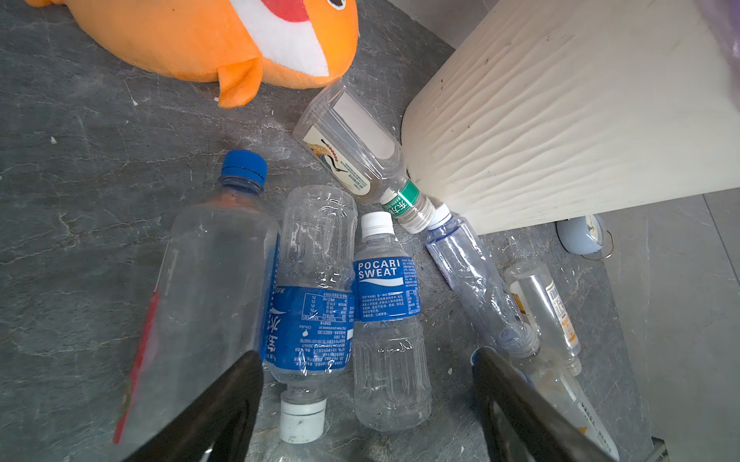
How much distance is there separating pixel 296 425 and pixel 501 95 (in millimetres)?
283

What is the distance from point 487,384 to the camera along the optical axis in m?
0.084

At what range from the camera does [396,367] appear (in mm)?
199

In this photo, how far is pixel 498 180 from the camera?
260 mm

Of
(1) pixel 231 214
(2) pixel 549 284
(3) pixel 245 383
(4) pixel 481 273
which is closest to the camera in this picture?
(3) pixel 245 383

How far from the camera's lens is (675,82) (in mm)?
151

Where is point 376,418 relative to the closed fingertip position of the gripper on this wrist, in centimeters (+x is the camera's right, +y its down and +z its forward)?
(0.6, 9.0, 10.0)

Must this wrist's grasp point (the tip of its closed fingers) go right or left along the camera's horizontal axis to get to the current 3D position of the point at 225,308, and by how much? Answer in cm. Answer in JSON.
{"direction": "left", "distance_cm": 8.1}

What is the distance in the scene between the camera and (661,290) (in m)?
0.587

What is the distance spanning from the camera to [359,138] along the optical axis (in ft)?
0.777

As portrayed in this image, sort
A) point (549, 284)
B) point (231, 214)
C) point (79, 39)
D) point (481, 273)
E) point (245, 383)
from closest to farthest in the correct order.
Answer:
point (245, 383) < point (231, 214) < point (79, 39) < point (481, 273) < point (549, 284)

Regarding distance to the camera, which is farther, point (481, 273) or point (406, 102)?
point (406, 102)

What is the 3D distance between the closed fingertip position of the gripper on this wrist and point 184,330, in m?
0.105

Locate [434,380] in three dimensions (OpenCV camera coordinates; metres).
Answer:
(0.070, 0.166, 0.284)

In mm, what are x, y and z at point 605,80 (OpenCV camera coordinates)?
(156, -85, 171)

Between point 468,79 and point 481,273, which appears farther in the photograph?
point 481,273

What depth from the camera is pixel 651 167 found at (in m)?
0.187

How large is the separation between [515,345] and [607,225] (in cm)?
60.4

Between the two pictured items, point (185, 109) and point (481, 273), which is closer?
point (185, 109)

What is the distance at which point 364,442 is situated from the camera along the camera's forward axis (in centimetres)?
22.8

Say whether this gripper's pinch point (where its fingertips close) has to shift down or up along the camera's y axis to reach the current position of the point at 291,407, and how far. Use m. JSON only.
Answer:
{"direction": "down", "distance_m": 0.065}

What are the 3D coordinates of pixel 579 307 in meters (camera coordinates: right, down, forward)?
(0.410, 0.163, 0.506)

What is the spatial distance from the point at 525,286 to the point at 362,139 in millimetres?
302

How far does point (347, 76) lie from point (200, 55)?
0.582 ft

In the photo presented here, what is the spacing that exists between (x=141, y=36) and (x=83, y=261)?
5.71 inches

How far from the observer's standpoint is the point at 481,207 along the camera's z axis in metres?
0.295

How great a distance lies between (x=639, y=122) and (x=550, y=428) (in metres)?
0.205
